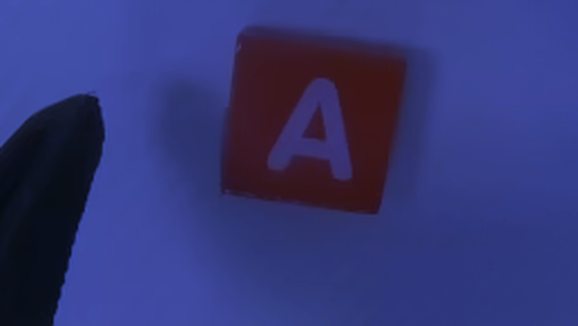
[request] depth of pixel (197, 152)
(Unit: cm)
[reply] ~14.8 cm.
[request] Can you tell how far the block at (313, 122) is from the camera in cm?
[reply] ~12.9 cm.
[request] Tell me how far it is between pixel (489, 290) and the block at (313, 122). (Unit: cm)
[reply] ~5.8 cm.
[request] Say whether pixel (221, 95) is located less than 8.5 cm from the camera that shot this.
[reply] No.
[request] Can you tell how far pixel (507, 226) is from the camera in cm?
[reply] ~15.0 cm.
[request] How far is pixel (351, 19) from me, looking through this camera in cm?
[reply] ~13.9 cm.
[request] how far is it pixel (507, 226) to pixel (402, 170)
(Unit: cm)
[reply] ~2.5 cm.
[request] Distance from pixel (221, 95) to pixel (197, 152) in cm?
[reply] ~1.3 cm.
